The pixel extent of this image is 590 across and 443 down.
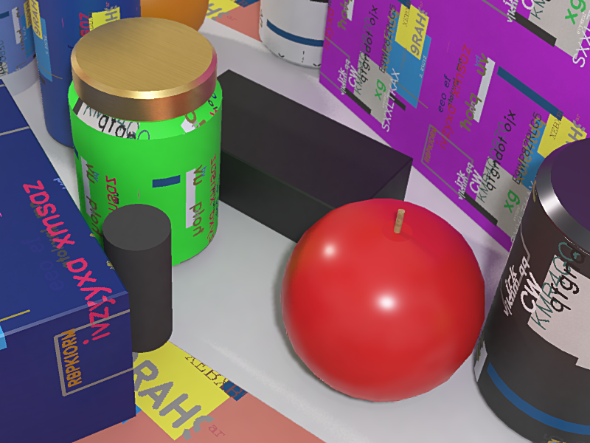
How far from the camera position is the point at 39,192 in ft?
1.123

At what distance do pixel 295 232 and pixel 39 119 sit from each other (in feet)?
0.538

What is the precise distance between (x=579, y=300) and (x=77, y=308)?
17.0 cm

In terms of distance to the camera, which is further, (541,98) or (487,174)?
(487,174)

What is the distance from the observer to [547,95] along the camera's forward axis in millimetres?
390

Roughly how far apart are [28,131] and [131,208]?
55 millimetres

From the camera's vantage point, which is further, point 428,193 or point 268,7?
point 268,7

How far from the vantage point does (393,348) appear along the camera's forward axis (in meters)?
0.328

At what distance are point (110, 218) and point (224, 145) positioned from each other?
0.324 feet

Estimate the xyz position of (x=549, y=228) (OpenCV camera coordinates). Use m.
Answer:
(0.087, 0.002, 0.309)

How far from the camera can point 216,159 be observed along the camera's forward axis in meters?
0.398

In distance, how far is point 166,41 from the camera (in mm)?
378

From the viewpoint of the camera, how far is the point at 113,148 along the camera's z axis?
365 mm

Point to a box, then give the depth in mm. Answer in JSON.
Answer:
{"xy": [296, 160], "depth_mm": 433}

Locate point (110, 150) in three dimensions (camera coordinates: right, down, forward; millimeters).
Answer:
(-75, -29, 367)

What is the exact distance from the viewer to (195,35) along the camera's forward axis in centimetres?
38.3

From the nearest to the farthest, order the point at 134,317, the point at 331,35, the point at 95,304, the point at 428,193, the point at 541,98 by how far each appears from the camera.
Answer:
the point at 95,304
the point at 134,317
the point at 541,98
the point at 428,193
the point at 331,35

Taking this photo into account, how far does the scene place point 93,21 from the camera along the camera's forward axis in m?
0.421
